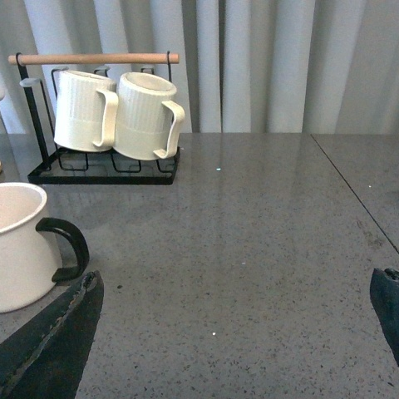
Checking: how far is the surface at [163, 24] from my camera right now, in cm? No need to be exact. 63 centimetres
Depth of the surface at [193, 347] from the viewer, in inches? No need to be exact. 10 inches
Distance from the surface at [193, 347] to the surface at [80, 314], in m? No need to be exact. 0.20 metres
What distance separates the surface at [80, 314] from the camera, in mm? 83 millimetres
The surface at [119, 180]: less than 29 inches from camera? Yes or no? yes
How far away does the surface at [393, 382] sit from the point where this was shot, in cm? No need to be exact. 23 centimetres
